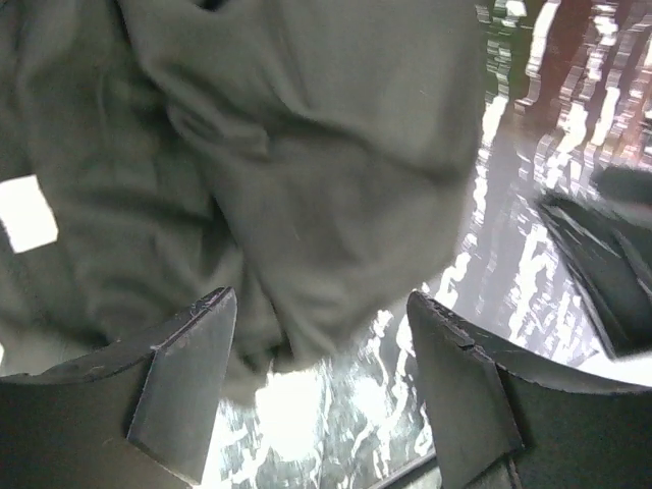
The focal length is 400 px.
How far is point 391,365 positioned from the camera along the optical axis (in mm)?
340

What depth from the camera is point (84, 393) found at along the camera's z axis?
0.184 ft

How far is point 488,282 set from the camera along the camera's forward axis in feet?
1.240

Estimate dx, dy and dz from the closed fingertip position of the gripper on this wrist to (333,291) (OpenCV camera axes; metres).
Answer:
(0.006, 0.008, 0.096)

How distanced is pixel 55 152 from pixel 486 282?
347 mm

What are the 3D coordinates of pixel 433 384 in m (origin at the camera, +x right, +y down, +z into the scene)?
(0.032, 0.041, 0.118)

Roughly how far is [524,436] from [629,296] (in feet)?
0.449

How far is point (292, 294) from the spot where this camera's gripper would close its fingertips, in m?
0.082

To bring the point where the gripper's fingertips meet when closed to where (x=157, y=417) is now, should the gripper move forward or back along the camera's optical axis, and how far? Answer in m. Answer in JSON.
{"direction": "back", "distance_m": 0.069}

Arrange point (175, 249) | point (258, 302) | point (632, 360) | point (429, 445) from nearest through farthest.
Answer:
point (632, 360) < point (175, 249) < point (258, 302) < point (429, 445)

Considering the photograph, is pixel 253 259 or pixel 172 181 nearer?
pixel 172 181

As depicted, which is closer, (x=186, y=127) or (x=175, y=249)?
(x=186, y=127)

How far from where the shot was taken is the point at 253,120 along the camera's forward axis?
0.624 feet

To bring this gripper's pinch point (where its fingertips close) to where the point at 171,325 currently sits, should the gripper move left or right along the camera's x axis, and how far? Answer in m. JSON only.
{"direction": "left", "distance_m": 0.039}

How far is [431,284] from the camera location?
0.326 m

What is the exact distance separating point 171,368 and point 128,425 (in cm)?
1.9

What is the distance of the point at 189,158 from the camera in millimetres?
185

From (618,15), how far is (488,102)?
16.8 centimetres

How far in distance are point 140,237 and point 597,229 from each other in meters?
0.205

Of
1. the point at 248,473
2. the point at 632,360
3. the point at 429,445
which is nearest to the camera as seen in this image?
the point at 632,360

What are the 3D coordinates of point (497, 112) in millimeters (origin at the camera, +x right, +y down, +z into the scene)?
(126, -101, 293)

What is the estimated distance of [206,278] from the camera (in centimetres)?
21.2

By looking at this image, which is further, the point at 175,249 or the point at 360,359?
the point at 360,359

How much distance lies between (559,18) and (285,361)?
318 millimetres

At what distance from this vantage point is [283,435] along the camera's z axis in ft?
0.972

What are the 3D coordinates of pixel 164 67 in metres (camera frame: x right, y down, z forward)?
(-0.067, -0.074, 0.162)

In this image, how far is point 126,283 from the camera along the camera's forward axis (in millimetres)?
190
